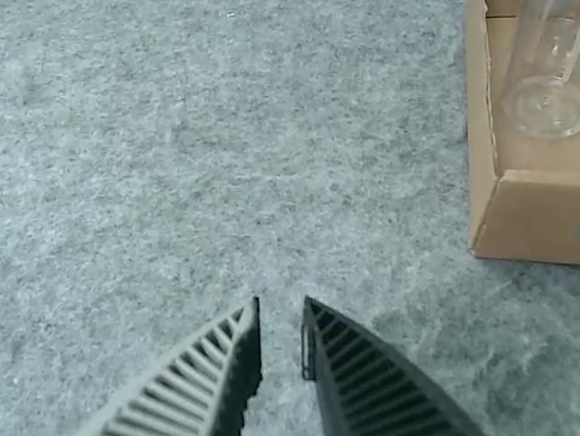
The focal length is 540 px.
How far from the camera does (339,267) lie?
0.736 feet

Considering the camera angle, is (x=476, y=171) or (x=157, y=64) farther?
(x=157, y=64)

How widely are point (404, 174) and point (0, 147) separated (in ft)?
0.685

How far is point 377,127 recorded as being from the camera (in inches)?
10.32

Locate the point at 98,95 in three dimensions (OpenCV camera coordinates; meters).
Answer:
(-0.104, -0.067, 0.302)

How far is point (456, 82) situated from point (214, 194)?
134 millimetres

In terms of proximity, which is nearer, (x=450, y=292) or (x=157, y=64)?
(x=450, y=292)

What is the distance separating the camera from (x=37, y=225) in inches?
10.19

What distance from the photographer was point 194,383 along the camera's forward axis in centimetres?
9.6

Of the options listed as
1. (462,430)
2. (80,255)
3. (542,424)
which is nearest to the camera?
(462,430)

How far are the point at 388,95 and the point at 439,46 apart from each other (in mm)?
45

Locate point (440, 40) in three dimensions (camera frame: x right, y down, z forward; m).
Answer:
(0.081, -0.096, 0.289)

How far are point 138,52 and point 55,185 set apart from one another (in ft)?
0.313

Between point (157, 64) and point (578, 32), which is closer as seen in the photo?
point (578, 32)

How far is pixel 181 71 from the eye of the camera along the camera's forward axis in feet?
0.996

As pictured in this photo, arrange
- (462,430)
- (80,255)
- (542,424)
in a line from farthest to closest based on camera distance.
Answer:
1. (80,255)
2. (542,424)
3. (462,430)

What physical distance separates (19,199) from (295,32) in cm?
16.9

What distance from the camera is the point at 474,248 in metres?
0.213

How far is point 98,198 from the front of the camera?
0.263 metres

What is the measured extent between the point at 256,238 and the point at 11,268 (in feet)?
0.362

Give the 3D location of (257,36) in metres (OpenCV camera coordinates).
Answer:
(-0.018, -0.103, 0.309)

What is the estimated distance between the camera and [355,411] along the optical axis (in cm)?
8.7

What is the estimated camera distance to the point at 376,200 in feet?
0.787
